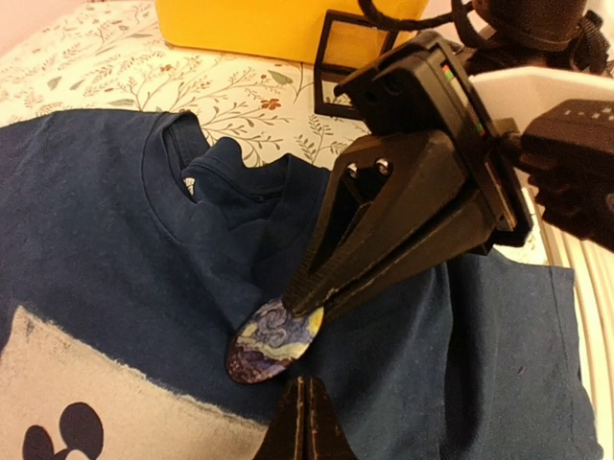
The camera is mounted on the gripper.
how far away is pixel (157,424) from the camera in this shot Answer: 121 millimetres
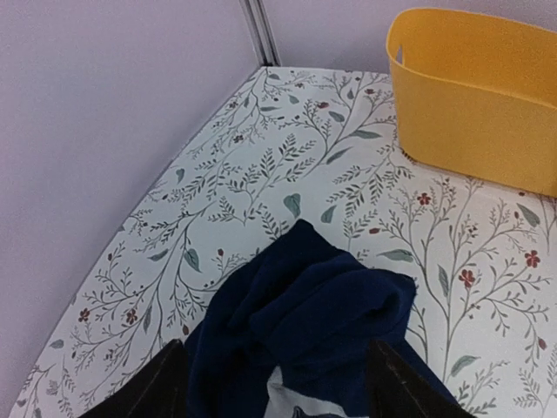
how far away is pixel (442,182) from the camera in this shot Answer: 276 millimetres
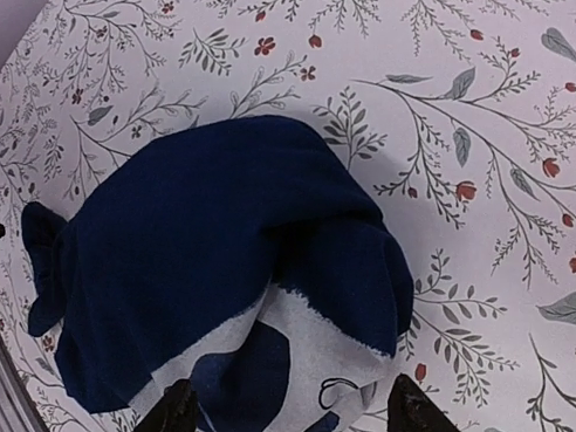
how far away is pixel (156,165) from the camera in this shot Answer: 206 millimetres
